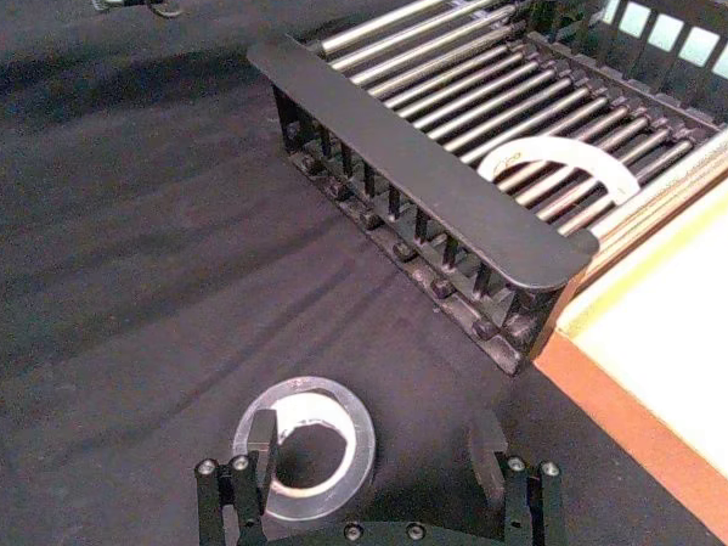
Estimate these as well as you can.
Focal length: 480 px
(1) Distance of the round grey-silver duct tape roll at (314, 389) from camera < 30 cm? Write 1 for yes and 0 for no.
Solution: 1
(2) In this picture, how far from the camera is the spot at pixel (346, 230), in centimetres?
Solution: about 30.1 cm
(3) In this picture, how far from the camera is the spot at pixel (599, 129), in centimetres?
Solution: about 33.3 cm
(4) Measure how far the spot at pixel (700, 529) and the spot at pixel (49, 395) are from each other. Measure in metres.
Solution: about 0.307 m
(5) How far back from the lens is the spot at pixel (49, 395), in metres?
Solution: about 0.242 m
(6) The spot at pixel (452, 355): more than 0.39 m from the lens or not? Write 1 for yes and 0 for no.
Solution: 0
